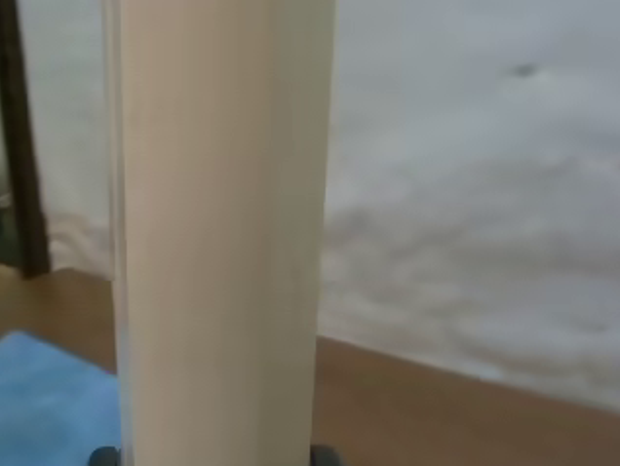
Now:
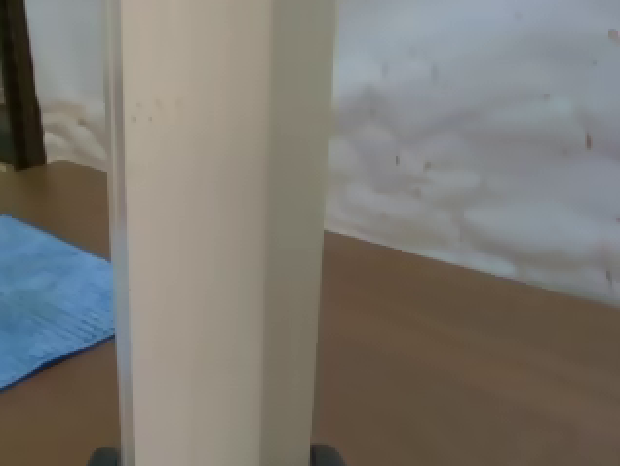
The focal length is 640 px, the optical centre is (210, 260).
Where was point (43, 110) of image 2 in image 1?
[49, 220]
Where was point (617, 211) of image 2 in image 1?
[595, 322]
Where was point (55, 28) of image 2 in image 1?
[60, 146]
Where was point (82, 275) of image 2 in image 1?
[93, 394]
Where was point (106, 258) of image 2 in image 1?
[113, 372]
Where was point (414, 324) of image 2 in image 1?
[412, 437]
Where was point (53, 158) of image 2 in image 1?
[59, 266]
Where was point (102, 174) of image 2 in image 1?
[107, 283]
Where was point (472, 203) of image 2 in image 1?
[460, 313]
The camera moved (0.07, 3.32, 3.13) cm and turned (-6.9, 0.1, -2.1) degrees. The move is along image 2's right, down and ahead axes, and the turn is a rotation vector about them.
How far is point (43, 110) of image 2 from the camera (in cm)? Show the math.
Match in image 1: (49, 220)
Lens distortion: small
With the camera's turn undone = (49, 220) rotated by (6.9, -0.1, 2.1) degrees = (48, 136)
Disparity in y = 136 − 110 = 26 px
Pixels from centre = 136 − 260 = -124 px
Depth = (focal length × move down − pixels from centre × move ahead) / disparity = (640 × 3.32 − (-124) × 3.13) / 26 = (2124.8 − (-388.12)) / 26 = 2512.92 / 26 = 96.7 cm
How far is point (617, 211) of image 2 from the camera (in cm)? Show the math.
Match in image 1: (595, 322)
Lens distortion: small
With the camera's turn undone = (595, 322) rotated by (6.9, -0.1, 2.1) degrees = (590, 259)
Disparity in y = 259 − 211 = 48 px
Pixels from centre = 259 − 260 = -1 px
Depth = (focal length × move down − pixels from centre × move ahead) / disparity = (640 × 3.32 − (-1) × 3.13) / 48 = (2124.8 − (-3.13)) / 48 = 2127.93 / 48 = 44.3 cm
